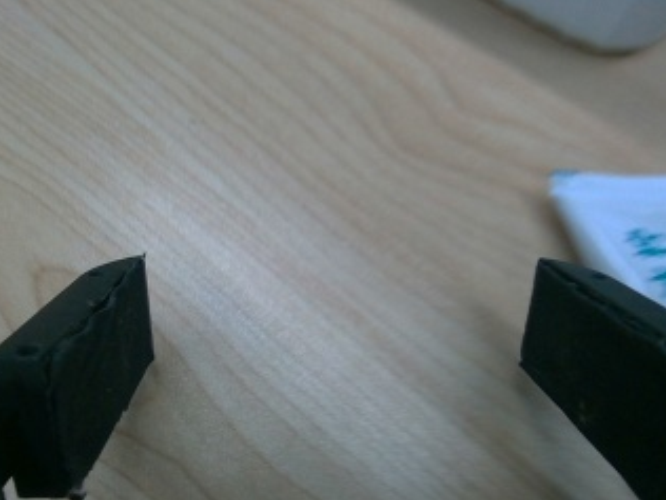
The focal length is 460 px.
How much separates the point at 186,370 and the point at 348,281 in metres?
0.044

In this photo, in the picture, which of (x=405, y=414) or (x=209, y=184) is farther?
(x=209, y=184)

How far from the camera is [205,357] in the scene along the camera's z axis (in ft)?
0.336

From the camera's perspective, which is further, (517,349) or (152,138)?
(152,138)

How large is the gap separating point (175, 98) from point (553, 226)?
0.115 m

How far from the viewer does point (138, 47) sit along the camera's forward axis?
0.484 feet

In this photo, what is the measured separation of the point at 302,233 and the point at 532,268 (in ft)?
0.195

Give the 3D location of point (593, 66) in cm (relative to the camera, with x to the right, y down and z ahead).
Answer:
(8.6, -6.1, 15.8)

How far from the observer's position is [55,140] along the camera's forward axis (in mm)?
128

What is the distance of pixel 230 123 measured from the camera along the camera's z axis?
0.135 meters

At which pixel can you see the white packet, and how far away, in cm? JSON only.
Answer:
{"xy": [662, 252], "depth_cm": 10.9}

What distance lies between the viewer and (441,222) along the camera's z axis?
12.5cm

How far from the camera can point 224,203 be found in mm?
122

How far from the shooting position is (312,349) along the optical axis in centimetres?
10.6

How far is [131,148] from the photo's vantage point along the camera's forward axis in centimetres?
12.8

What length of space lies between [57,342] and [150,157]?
82mm

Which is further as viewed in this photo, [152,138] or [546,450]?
[152,138]

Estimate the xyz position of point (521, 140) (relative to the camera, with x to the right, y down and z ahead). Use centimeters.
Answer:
(5.6, -3.3, 14.1)
